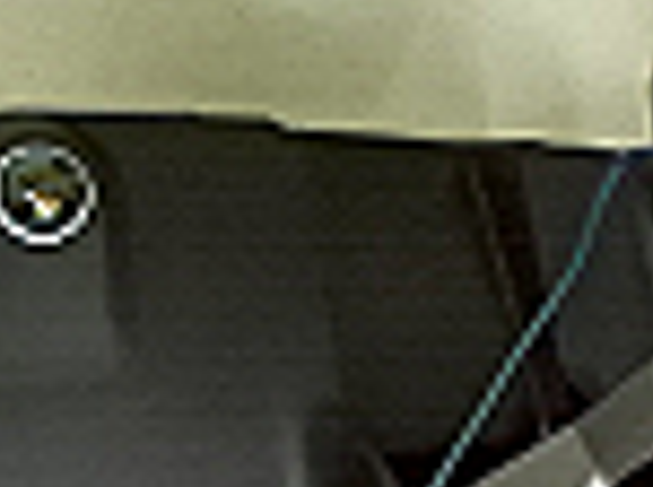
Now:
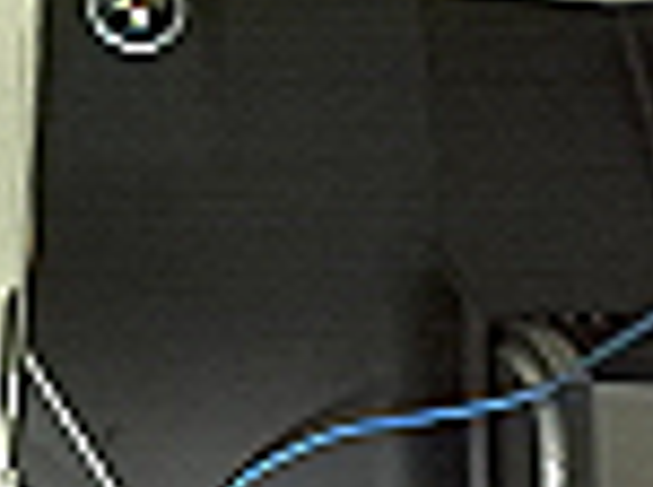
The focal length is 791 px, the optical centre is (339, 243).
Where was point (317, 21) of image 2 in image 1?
[218, 196]
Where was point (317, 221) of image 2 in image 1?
[232, 400]
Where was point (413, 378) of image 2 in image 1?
out of view
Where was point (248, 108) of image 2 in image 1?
[158, 290]
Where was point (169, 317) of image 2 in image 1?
out of view
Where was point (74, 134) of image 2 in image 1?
out of view
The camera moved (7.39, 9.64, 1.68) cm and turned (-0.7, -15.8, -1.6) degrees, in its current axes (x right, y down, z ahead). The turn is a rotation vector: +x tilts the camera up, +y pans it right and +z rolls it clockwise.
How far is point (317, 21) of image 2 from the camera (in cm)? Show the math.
Same point in image 1: (218, 196)
Lens distortion: small
Without the rotation = (218, 196) rotated by (0.7, 15.8, 1.6) degrees = (439, 186)
Shift in y = 186 - 21 = 165 px
Pixels from centre = 186 - 243 = -57 px
Depth = (focal length * move down - pixels from centre * move ahead) / shift = (791 * 9.64 - (-57) * 1.68) / 165 = (7625.24 - (-95.76)) / 165 = 7721 / 165 = 46.8 cm
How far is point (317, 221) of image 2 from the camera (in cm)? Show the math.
Same point in image 1: (232, 400)
Lens distortion: small
Without the rotation = (232, 400) rotated by (0.7, 15.8, 1.6) degrees = (447, 390)
Shift in y = 390 - 221 = 169 px
Pixels from centre = 390 - 243 = 147 px
Depth = (focal length * move down - pixels from centre * move ahead) / shift = (791 * 9.64 - 147 * 1.68) / 169 = (7625.24 - 246.96) / 169 = 7378.28 / 169 = 43.7 cm
